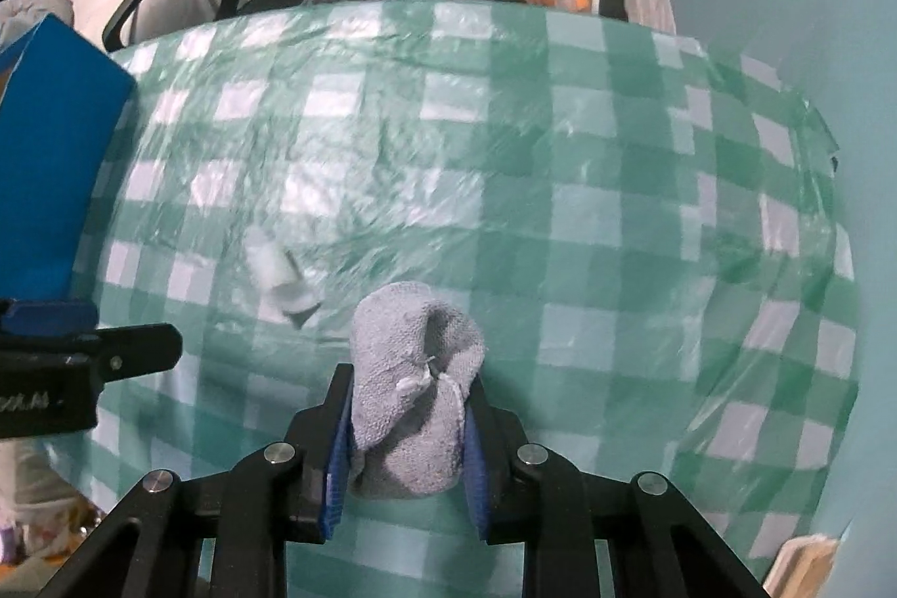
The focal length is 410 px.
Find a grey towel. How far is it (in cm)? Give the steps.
Location: (415, 350)
Edge pixels: (353, 390), (468, 390)
Apparent size = 468 - 353 = 115 px
True size ≈ 3.1 cm
Depth = focal length × true size / apparent size = 410 × 3.1 / 115 = 11.1 cm
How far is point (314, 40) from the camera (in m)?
0.228
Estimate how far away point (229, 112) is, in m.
0.231
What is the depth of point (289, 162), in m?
0.215
